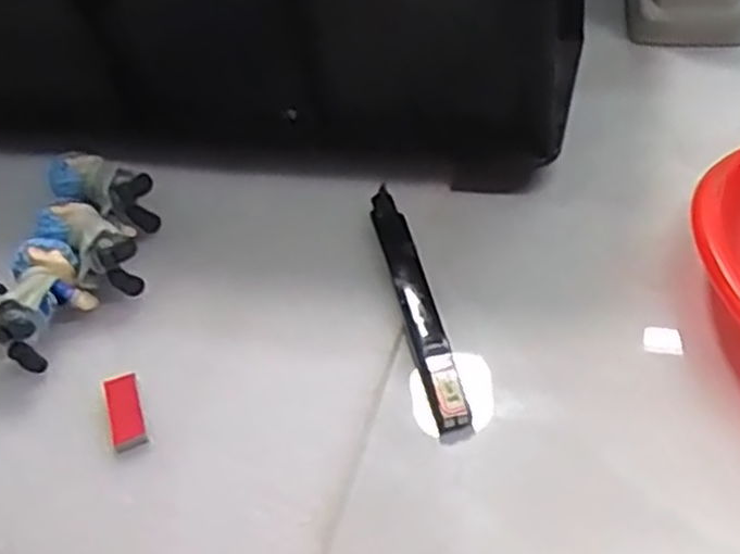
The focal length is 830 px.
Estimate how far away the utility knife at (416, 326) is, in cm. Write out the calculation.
Edge pixels: (379, 187), (460, 431)
Physical size across the view ≈ 11.2 cm
Size in the image = √((460 - 379)² + (431 - 187)²) = 257 px
Depth = focal length · physical size / size in the image = 830 · 11.2 / 257 = 36.2 cm
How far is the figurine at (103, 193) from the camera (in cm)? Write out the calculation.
Edge pixels: (47, 178), (160, 220)
Physical size across the view ≈ 5.9 cm
Size in the image = √((160 - 47)² + (220 - 178)²) = 121 px
Depth = focal length · physical size / size in the image = 830 · 5.9 / 121 = 40.5 cm
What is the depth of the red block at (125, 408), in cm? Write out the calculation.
Edge pixels: (118, 376), (131, 449)
Physical size across the view ≈ 3.0 cm
Size in the image = √((131 - 118)² + (449 - 376)²) = 74 px
Depth = focal length · physical size / size in the image = 830 · 3.0 / 74 = 33.6 cm
